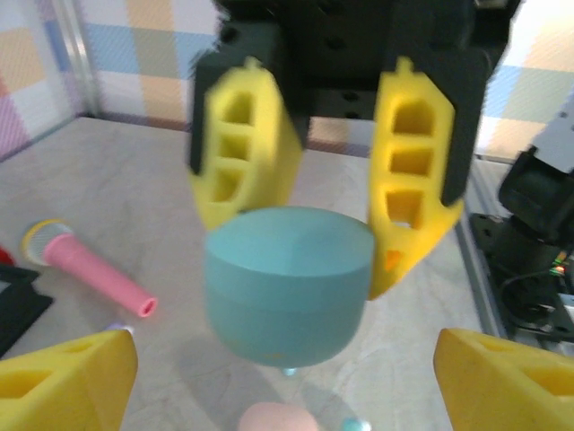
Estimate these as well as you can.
From where the camera stands, is the pink stick near x=90, y=269 or the case near x=290, y=287 closer?

the case

For this photo, is the point at x=462, y=323 or the point at x=460, y=368 closer to the camera?

Going with the point at x=460, y=368.

camera distance: the point at x=312, y=85 less than the point at x=121, y=53? Write 1 for yes and 0 for no.

1

What's the depth to the point at x=104, y=130?

0.676 meters or so.

i need the depth for the point at x=212, y=332

Around 0.341 meters.

